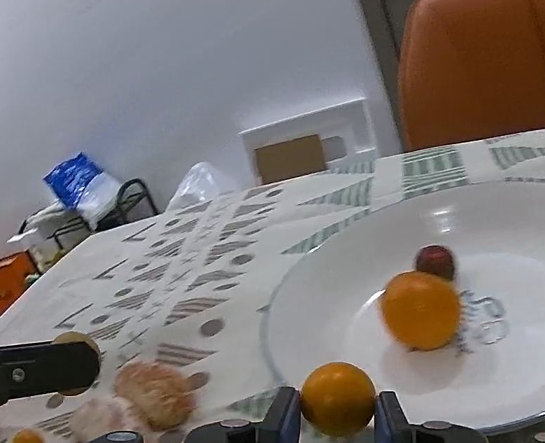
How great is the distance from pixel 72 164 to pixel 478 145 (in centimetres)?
186.1

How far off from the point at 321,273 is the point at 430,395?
111mm

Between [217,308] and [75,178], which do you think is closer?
[217,308]

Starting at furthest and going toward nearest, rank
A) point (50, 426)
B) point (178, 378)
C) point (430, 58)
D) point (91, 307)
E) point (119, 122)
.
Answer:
1. point (119, 122)
2. point (430, 58)
3. point (91, 307)
4. point (50, 426)
5. point (178, 378)

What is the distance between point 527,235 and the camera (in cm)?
29.0

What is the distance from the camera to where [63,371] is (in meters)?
0.175

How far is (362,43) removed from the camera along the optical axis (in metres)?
1.646

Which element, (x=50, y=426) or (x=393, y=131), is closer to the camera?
(x=50, y=426)

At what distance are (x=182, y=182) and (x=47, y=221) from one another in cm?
62.5

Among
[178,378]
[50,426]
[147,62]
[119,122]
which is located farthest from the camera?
[119,122]

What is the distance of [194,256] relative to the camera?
489 millimetres

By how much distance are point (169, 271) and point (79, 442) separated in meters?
0.212

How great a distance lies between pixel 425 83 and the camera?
67.5 centimetres

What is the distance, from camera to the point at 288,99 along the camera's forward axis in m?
1.805

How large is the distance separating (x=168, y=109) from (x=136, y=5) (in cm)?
42.6

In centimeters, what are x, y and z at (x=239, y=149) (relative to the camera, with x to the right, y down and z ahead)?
(-12.4, -26.8, 193.5)

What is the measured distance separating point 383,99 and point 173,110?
30.68 inches

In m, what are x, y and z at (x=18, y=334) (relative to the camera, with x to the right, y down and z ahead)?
(-0.269, 0.110, 0.491)

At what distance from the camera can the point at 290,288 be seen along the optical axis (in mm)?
303

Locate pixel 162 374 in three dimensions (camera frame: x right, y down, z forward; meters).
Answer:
(-0.068, 0.091, 0.304)

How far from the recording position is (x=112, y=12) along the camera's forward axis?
5.993ft

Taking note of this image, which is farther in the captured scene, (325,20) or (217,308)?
(325,20)

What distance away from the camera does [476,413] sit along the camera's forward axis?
0.206 m
